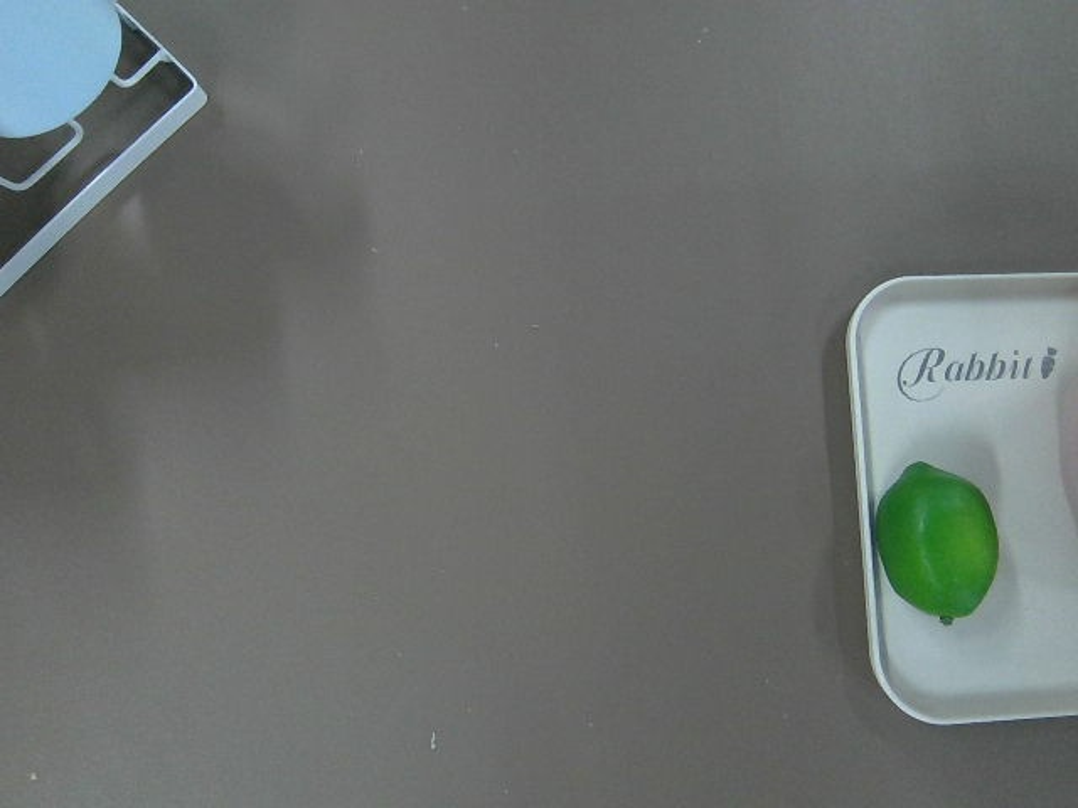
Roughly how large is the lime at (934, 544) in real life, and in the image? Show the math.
True size ≈ 6.2 cm
Endpoints: (904, 600), (969, 482)
Apparent size = √((969 − 904)² + (600 − 482)²) = 135 px
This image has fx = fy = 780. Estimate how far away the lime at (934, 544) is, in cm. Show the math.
Depth = focal length × true size ÷ apparent size = 780 × 6.2 ÷ 135 = 35.8 cm
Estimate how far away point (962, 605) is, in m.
0.354
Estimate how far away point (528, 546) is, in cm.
38.5
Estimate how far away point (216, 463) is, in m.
0.380
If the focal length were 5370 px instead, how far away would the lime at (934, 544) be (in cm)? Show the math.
Depth = focal length × true size ÷ apparent size = 5370 × 6.2 ÷ 135 = 246.6 cm
